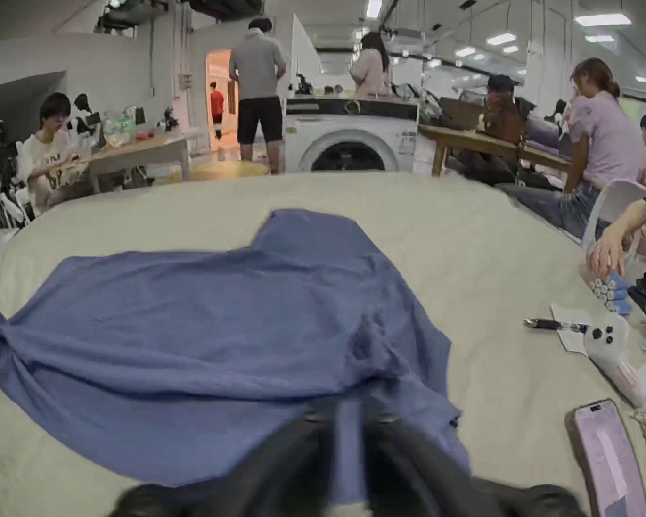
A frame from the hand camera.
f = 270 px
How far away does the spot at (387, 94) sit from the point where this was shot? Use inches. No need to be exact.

51 in

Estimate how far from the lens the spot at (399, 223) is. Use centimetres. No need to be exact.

51 cm

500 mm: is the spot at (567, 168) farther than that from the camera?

Yes

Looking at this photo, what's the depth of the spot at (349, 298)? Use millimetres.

298 mm

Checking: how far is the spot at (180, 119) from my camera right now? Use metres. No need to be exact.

4.84 m

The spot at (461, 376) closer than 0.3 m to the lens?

Yes

